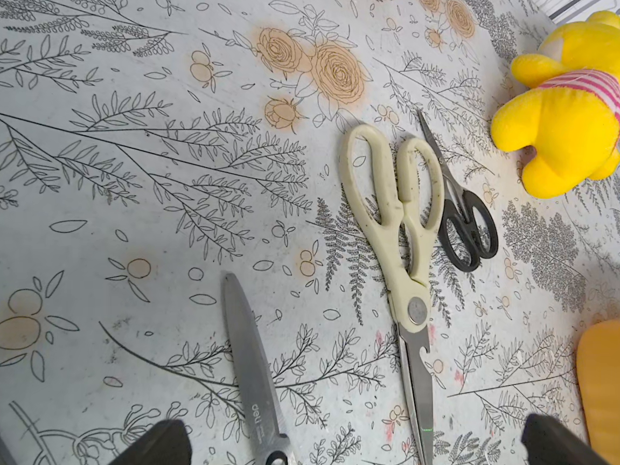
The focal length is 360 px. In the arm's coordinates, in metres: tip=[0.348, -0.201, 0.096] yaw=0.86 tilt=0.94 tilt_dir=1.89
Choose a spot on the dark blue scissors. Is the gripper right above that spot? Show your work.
Dark blue scissors: pixel (462, 207)
Spot straight below the gripper: (237, 396)
Offset right in the picture ~ 0.158 m
Offset up in the picture ~ 0.114 m
Picture right, in the arm's axes = (cos(yaw), sin(yaw)) = (cos(0.86), sin(0.86)) = (0.652, 0.758)
Picture up, in the arm's axes = (-sin(yaw), cos(yaw)) = (-0.758, 0.652)
Move = offset right * picture right + offset up * picture up = 0.158 * (0.652, 0.758) + 0.114 * (-0.758, 0.652) = (0.017, 0.194) m
New position = tip + move = (0.348, -0.201) + (0.017, 0.194) = (0.365, -0.007) m
Distance to move = sqrt(0.017**2 + 0.194**2) = 0.195 m
Lined up (within 0.02 m)? 0.195 >= 0.02, so no
